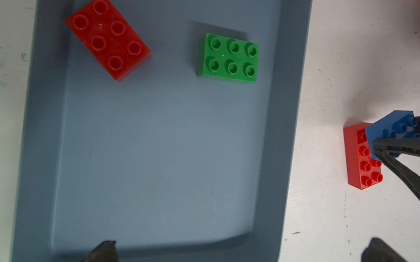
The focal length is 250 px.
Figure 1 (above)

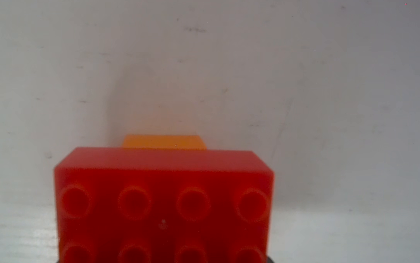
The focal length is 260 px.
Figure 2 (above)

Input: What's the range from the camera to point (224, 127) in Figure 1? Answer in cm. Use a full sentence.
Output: Relative to the camera, point (224, 127) in Figure 1 sits at a depth of 23.3 cm.
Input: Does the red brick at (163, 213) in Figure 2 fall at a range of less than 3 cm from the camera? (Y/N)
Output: N
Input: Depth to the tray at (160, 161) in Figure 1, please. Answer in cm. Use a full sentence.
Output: The estimated depth of the tray at (160, 161) in Figure 1 from the camera is 22.3 cm.
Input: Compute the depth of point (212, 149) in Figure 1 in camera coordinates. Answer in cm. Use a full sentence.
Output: The camera is separated from point (212, 149) in Figure 1 by 23.3 cm.
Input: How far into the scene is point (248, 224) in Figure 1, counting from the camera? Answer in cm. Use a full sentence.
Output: From where the picture was taken, point (248, 224) in Figure 1 is about 25.2 cm away.
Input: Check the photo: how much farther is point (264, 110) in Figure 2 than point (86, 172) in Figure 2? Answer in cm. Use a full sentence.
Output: Depth-wise, point (264, 110) in Figure 2 exceeds point (86, 172) in Figure 2 by 5.6 cm.
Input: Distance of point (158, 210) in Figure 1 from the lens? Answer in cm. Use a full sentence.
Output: In camera coordinates, point (158, 210) in Figure 1 has a depth of 22.9 cm.
